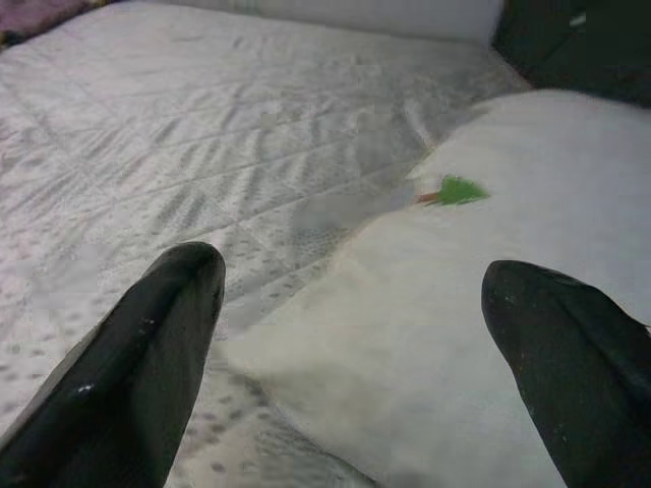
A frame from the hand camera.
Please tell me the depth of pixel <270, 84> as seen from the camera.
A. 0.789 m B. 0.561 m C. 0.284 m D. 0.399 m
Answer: A
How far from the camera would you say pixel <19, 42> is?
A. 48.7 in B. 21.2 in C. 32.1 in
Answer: C
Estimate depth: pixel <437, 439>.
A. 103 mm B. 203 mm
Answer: B
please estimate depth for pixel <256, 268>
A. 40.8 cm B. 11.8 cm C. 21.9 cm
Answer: A
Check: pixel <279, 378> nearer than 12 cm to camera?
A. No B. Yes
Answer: A
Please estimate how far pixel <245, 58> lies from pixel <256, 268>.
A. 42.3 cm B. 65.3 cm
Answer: B
